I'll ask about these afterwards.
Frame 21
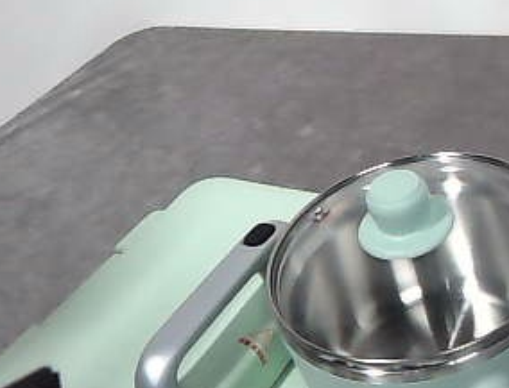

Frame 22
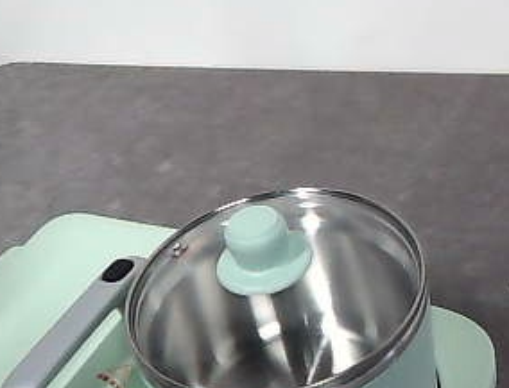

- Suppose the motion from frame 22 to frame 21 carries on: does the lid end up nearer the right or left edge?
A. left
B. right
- B
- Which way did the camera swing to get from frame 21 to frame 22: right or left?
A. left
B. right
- B
